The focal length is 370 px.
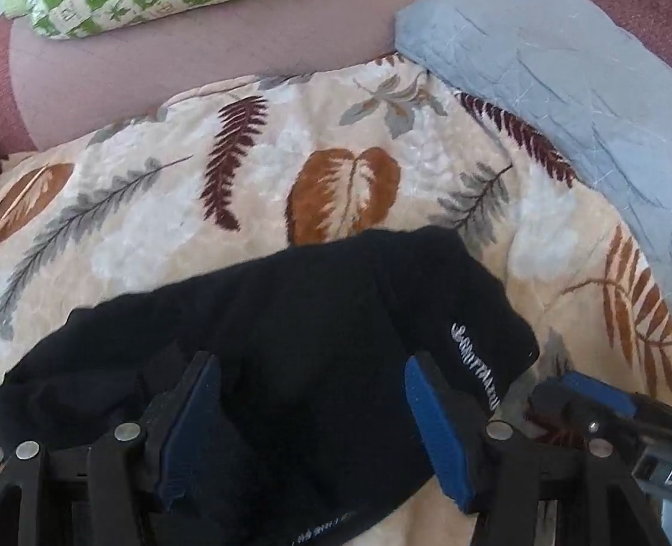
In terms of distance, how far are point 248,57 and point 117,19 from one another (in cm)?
19.2

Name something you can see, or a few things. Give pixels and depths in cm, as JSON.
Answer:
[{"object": "leaf-patterned blanket", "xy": [149, 217], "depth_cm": 29.3}, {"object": "pale blue quilted pillow", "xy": [582, 99], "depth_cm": 29.3}, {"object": "pink mattress", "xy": [209, 69], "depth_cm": 41.8}, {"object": "black pants", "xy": [315, 313], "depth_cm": 21.0}]

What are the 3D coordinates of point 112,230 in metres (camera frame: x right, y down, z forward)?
(-0.201, -0.037, 0.284)

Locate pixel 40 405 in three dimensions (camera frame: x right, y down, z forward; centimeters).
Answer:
(-17.0, 8.0, 15.2)

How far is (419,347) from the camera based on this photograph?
0.193 meters

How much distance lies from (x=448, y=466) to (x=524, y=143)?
363 millimetres

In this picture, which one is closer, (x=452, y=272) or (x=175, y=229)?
(x=452, y=272)

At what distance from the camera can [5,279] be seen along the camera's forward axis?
242mm

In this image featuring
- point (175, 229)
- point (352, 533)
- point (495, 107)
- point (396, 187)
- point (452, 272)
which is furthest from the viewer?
point (495, 107)

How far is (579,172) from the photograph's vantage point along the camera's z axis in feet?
1.005

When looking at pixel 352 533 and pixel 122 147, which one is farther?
pixel 122 147

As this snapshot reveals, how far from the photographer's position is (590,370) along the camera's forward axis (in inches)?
9.09

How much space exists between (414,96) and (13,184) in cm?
53.0

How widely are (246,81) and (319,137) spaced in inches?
7.06

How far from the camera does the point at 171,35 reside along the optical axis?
36.1 centimetres

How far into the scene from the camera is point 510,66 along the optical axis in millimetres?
347

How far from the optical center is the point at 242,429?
0.160 m

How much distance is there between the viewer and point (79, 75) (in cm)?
33.2
